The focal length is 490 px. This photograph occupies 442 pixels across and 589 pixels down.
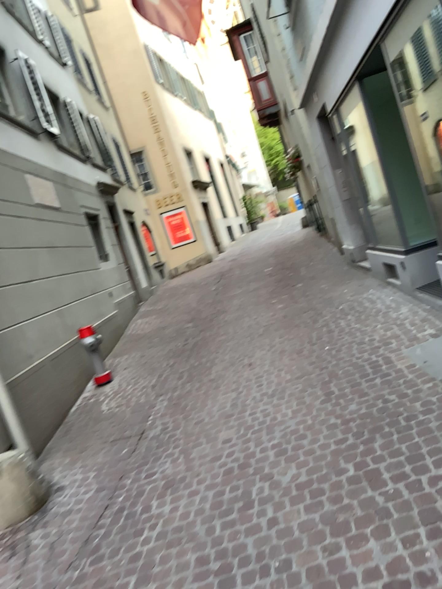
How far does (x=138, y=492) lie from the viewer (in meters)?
3.38

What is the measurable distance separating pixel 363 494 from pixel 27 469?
2521mm

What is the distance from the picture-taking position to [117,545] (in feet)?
9.50

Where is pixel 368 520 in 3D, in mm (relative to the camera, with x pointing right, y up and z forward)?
(665, -1032, 2242)

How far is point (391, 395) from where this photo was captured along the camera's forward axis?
3.27 meters

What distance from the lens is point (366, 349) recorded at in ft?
14.1

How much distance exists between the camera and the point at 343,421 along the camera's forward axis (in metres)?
3.19

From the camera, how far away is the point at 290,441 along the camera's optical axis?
127 inches

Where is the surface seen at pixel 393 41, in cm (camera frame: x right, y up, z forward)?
(133, 195, 382)

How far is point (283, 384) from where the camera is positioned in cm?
427

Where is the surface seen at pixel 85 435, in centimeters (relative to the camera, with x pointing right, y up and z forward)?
(-131, -136, 472)

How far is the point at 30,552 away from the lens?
3127 mm

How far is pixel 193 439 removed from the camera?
12.6 feet

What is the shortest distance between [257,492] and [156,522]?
66 centimetres

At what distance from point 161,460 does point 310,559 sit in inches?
69.9
